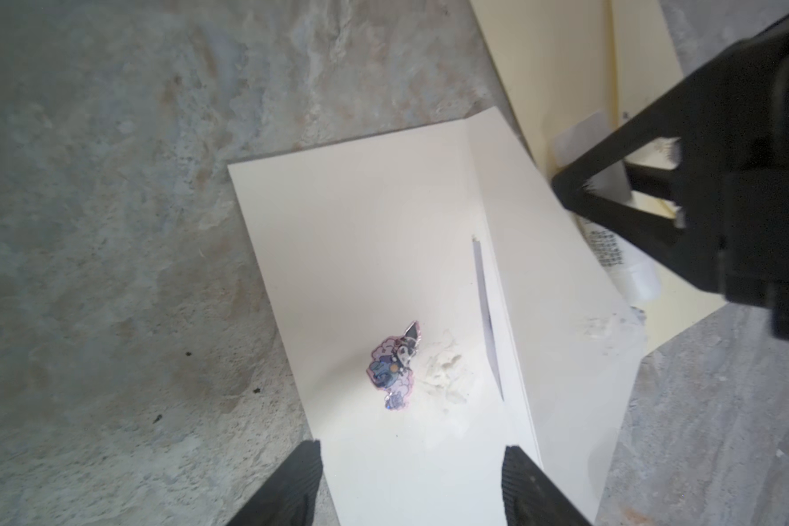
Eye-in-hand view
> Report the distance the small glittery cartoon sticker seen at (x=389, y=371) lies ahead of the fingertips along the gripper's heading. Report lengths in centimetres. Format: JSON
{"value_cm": 5.2}
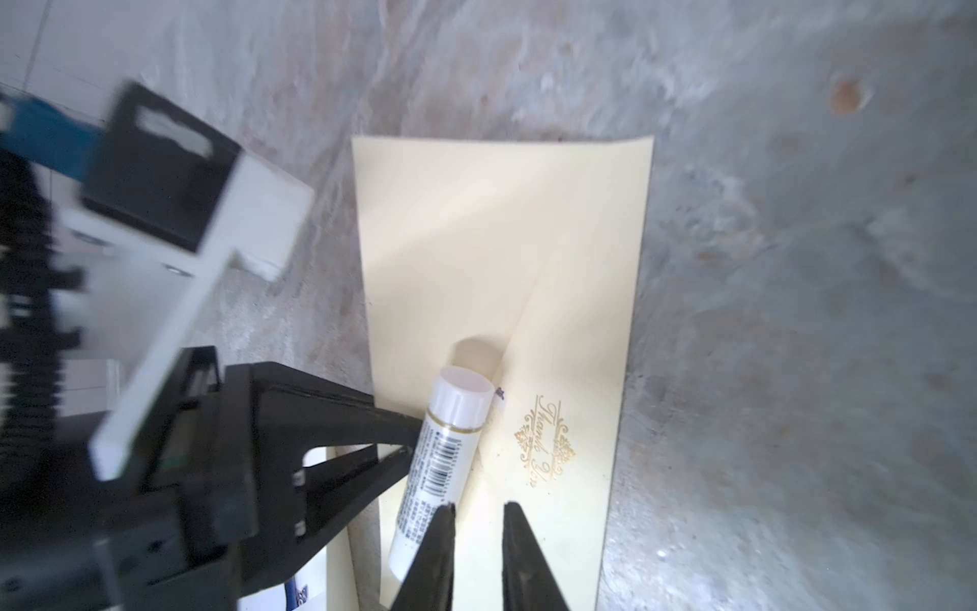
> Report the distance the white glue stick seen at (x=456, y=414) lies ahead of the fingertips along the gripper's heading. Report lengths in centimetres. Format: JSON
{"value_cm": 4.5}
